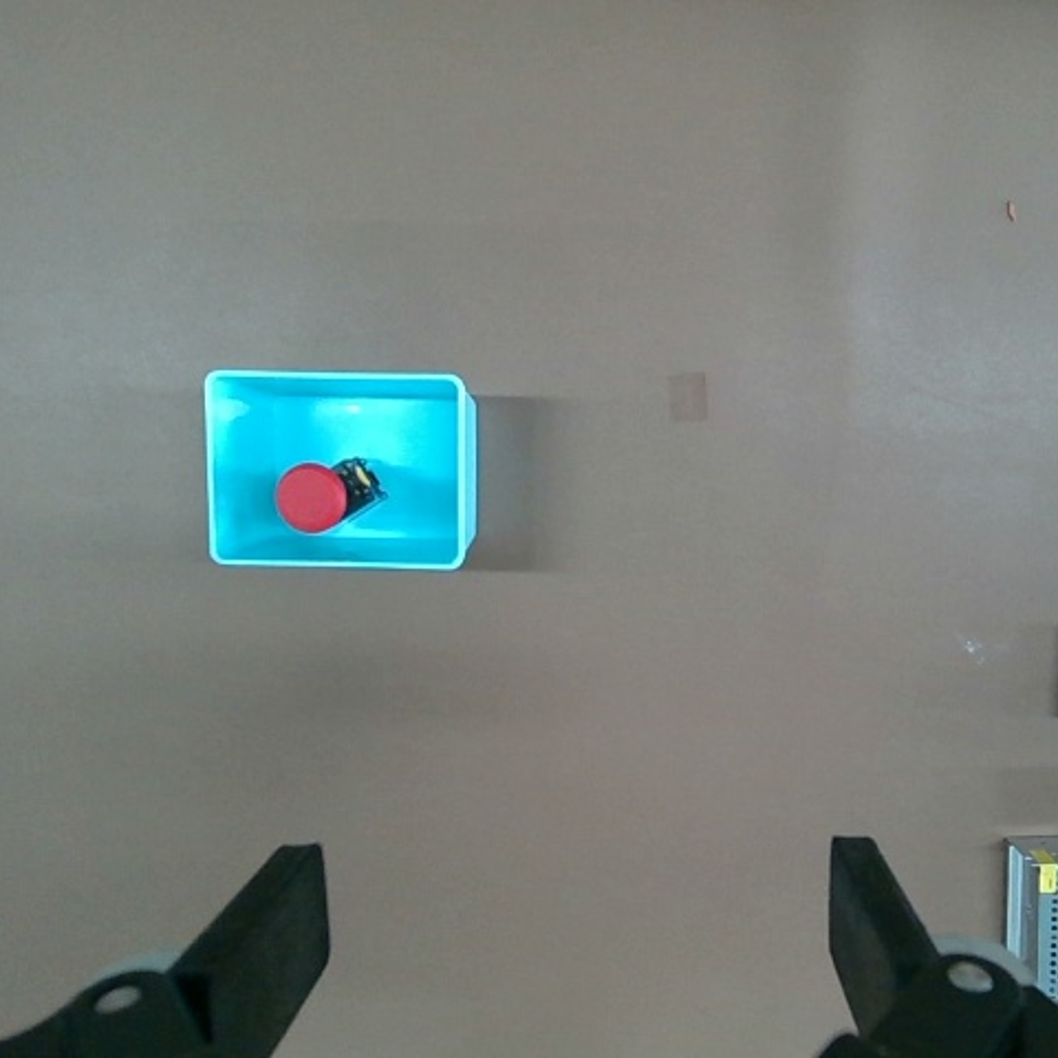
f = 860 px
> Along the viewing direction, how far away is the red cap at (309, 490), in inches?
Roughly 18.3 inches
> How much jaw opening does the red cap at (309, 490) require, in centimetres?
Roughly 3.8 centimetres
